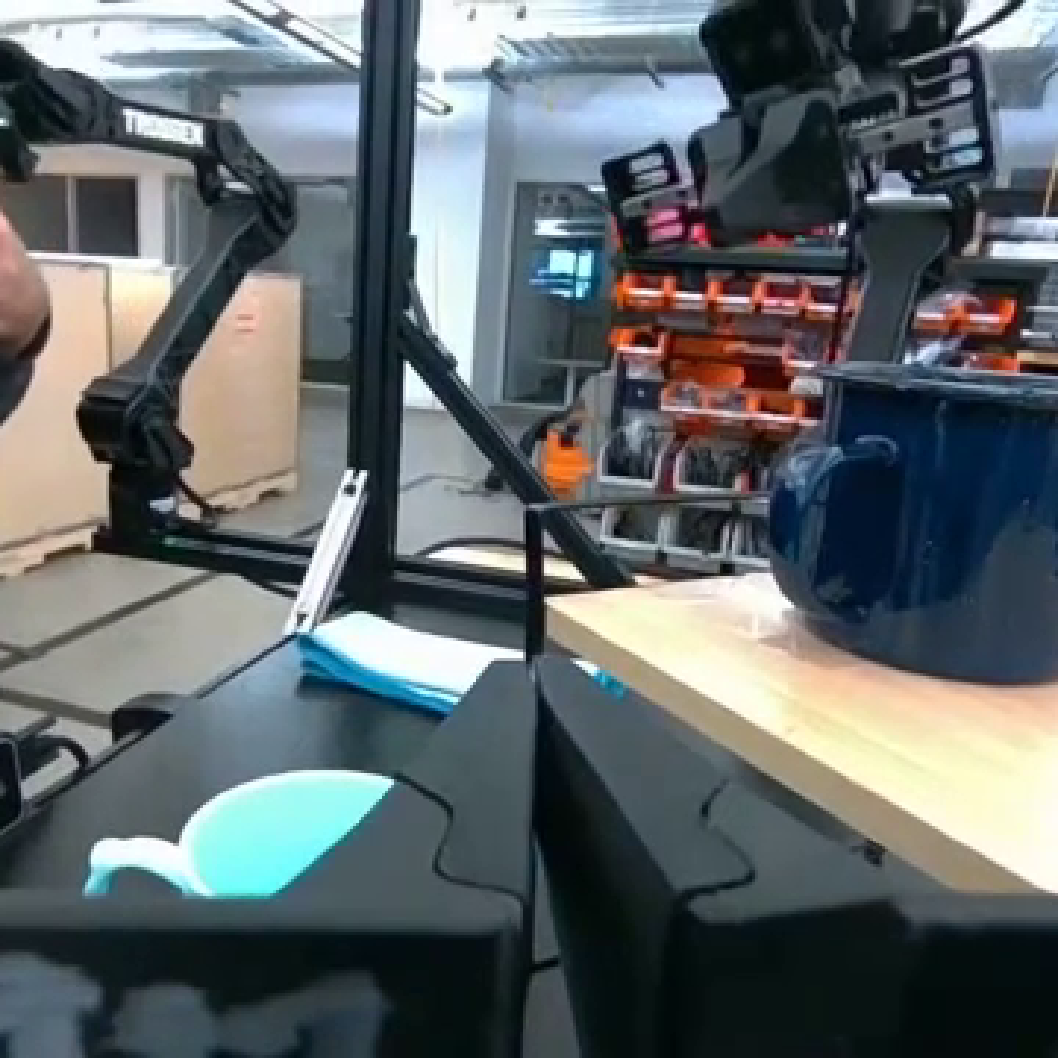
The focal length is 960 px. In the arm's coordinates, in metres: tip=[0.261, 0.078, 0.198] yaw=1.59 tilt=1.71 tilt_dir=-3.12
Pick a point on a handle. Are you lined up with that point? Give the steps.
Handle: at (803, 542)
Going straight down, the gripper lands: below the image
Error right in the image: about 0.106 m
Error up in the image: about 0.186 m
Image right, in the arm's axes = (cos(yaw), sin(yaw)) = (cos(1.59), sin(1.59)) = (-0.019, 1.000)
Image up, in the arm's axes = (-sin(yaw), cos(yaw)) = (-1.000, -0.019)
Move = error right * image right + error up * image up = 0.106 * (-0.019, 1.000) + 0.186 * (-1.000, -0.019) = (-0.188, 0.102) m
New position = tip + move = (0.261, 0.078) + (-0.188, 0.102) = (0.073, 0.180) m
Distance to move = sqrt((-0.188)^2 + 0.102^2) = 0.214 m
Lined up (within 0.02 m)? 0.214 >= 0.02, so no
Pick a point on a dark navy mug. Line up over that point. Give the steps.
Dark navy mug: at (947, 504)
Going straight down, the gripper lands: below the image
Error right in the image: about 0.143 m
Error up in the image: about 0.177 m
Image right, in the arm's axes = (cos(yaw), sin(yaw)) = (cos(1.59), sin(1.59)) = (-0.019, 1.000)
Image up, in the arm's axes = (-sin(yaw), cos(yaw)) = (-1.000, -0.019)
Move = error right * image right + error up * image up = 0.143 * (-0.019, 1.000) + 0.177 * (-1.000, -0.019) = (-0.180, 0.140) m
New position = tip + move = (0.261, 0.078) + (-0.180, 0.140) = (0.081, 0.218) m
Distance to move = sqrt((-0.180)^2 + 0.140^2) = 0.228 m
Lined up before the move (within 0.02 m)? 0.228 >= 0.02, so no
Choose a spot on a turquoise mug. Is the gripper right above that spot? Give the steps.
Turquoise mug: at (263, 833)
Going straight down, the gripper lands: below the image
Error right in the image: about -0.060 m
Error up in the image: about 0.175 m
Image right, in the arm's axes = (cos(yaw), sin(yaw)) = (cos(1.59), sin(1.59)) = (-0.019, 1.000)
Image up, in the arm's axes = (-sin(yaw), cos(yaw)) = (-1.000, -0.019)
Move = error right * image right + error up * image up = -0.060 * (-0.019, 1.000) + 0.175 * (-1.000, -0.019) = (-0.174, -0.063) m
New position = tip + move = (0.261, 0.078) + (-0.174, -0.063) = (0.087, 0.015) m
Distance to move = sqrt((-0.174)^2 + (-0.063)^2) = 0.185 m
Lined up (within 0.02 m)? 0.185 >= 0.02, so no
